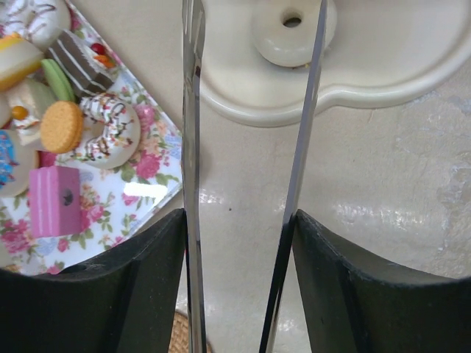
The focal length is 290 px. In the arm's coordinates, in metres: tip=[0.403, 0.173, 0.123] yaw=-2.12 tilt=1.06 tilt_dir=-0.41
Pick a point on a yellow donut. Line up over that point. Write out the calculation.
Yellow donut: at (20, 58)
Spot straight below the gripper: (269, 221)
Gap right in the picture ≈ -0.212 m
Gap up in the picture ≈ 0.143 m
Picture right, in the arm's axes = (cos(yaw), sin(yaw)) = (cos(-2.12), sin(-2.12)) = (-0.522, -0.853)
Picture up, in the arm's axes = (-sin(yaw), cos(yaw)) = (0.853, -0.522)
Move = gap right × picture right + gap up × picture up = -0.212 × (-0.522, -0.853) + 0.143 × (0.853, -0.522) = (0.233, 0.106) m
Target = tip + move = (0.403, 0.173) + (0.233, 0.106) = (0.636, 0.279) m
Distance to move = √(0.233² + 0.106²) = 0.256 m
Lined up before moving (within 0.02 m)? 0.256 ≥ 0.02, so no
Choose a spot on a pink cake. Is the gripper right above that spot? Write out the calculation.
Pink cake: at (54, 185)
Spot straight below the gripper: (269, 221)
Gap right in the picture ≈ -0.193 m
Gap up in the picture ≈ 0.031 m
Picture right, in the arm's axes = (cos(yaw), sin(yaw)) = (cos(-2.12), sin(-2.12)) = (-0.522, -0.853)
Picture up, in the arm's axes = (-sin(yaw), cos(yaw)) = (0.853, -0.522)
Move = gap right × picture right + gap up × picture up = -0.193 × (-0.522, -0.853) + 0.031 × (0.853, -0.522) = (0.127, 0.148) m
Target = tip + move = (0.403, 0.173) + (0.127, 0.148) = (0.530, 0.321) m
Distance to move = √(0.127² + 0.148²) = 0.195 m
Lined up (within 0.02 m)? 0.195 ≥ 0.02, so no
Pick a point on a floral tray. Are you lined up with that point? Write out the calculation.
Floral tray: at (116, 209)
Spot straight below the gripper: (269, 221)
Gap right in the picture ≈ -0.148 m
Gap up in the picture ≈ 0.012 m
Picture right, in the arm's axes = (cos(yaw), sin(yaw)) = (cos(-2.12), sin(-2.12)) = (-0.522, -0.853)
Picture up, in the arm's axes = (-sin(yaw), cos(yaw)) = (0.853, -0.522)
Move = gap right × picture right + gap up × picture up = -0.148 × (-0.522, -0.853) + 0.012 × (0.853, -0.522) = (0.087, 0.120) m
Target = tip + move = (0.403, 0.173) + (0.087, 0.120) = (0.490, 0.293) m
Distance to move = √(0.087² + 0.120²) = 0.148 m
Lined up (within 0.02 m)? 0.148 ≥ 0.02, so no
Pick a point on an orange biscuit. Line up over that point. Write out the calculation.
Orange biscuit: at (62, 119)
Spot straight below the gripper: (269, 221)
Gap right in the picture ≈ -0.171 m
Gap up in the picture ≈ 0.086 m
Picture right, in the arm's axes = (cos(yaw), sin(yaw)) = (cos(-2.12), sin(-2.12)) = (-0.522, -0.853)
Picture up, in the arm's axes = (-sin(yaw), cos(yaw)) = (0.853, -0.522)
Move = gap right × picture right + gap up × picture up = -0.171 × (-0.522, -0.853) + 0.086 × (0.853, -0.522) = (0.163, 0.101) m
Target = tip + move = (0.403, 0.173) + (0.163, 0.101) = (0.566, 0.274) m
Distance to move = √(0.163² + 0.101²) = 0.192 m
Lined up before moving (within 0.02 m)? 0.192 ≥ 0.02, so no
